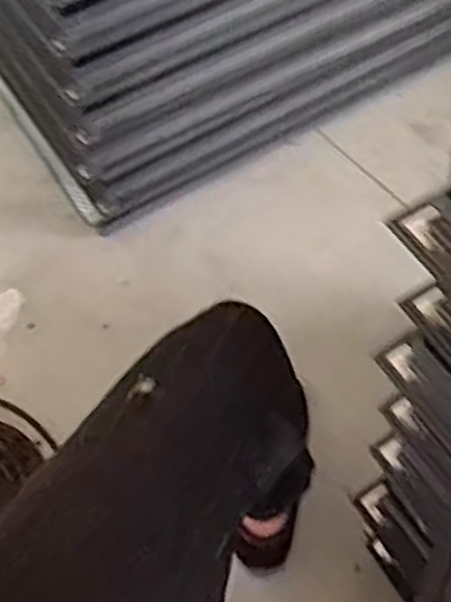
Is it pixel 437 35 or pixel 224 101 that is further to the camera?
pixel 437 35

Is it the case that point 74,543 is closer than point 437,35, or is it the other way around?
point 74,543

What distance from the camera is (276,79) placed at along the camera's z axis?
126.2 cm

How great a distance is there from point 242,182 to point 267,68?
200 millimetres

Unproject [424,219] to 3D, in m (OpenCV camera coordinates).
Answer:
(0.124, -0.051, 0.500)

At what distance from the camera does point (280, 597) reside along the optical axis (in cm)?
95.0

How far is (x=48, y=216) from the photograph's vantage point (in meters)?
1.240

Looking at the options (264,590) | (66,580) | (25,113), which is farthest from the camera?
(25,113)

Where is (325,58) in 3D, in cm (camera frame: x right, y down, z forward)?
(16.5, -39.9, 128.9)

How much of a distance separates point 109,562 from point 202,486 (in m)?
0.072

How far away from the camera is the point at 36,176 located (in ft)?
4.208

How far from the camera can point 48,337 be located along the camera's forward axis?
1196 mm

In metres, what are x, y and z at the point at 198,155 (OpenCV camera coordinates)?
(-0.043, -0.232, 1.273)

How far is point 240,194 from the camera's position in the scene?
1.325 metres

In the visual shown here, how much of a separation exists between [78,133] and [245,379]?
60.5cm

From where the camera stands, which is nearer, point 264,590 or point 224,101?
point 264,590

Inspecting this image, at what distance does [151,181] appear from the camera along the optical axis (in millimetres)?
1242

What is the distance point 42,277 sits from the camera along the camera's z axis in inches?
47.58

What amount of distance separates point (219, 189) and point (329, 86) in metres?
0.263

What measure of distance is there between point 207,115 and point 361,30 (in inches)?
12.26

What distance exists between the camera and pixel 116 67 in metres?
1.043

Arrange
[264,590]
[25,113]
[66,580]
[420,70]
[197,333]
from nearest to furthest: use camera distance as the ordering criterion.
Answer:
[66,580]
[197,333]
[264,590]
[25,113]
[420,70]

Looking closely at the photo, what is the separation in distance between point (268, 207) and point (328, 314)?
0.200 meters
